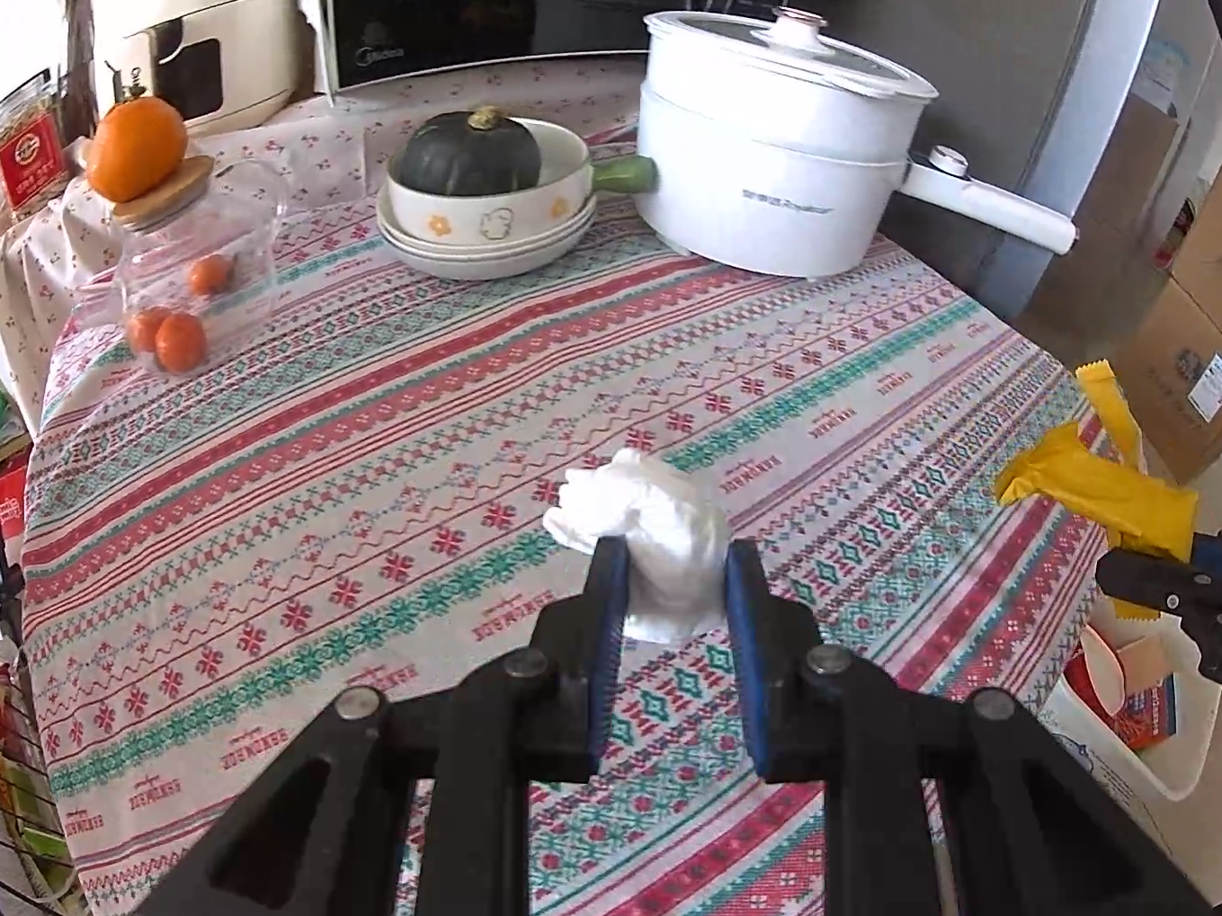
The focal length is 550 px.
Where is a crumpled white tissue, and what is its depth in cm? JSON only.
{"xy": [649, 523], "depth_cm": 12.0}
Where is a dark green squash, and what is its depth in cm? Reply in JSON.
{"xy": [469, 150], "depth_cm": 30.6}
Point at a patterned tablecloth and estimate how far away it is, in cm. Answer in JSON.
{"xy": [357, 429], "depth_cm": 27.5}
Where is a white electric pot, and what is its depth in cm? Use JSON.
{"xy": [771, 150], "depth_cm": 33.3}
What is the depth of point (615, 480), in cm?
12.8
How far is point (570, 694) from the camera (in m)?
0.07
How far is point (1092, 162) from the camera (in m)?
0.39
